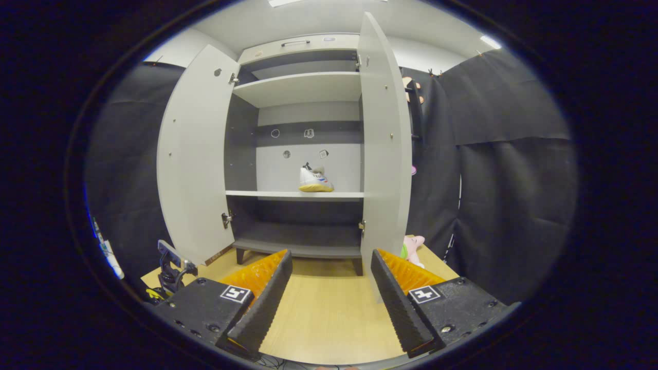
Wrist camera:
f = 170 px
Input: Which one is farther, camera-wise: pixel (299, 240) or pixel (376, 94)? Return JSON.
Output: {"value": "pixel (299, 240)"}
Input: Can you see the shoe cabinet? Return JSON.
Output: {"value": true}
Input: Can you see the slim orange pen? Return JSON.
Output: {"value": false}
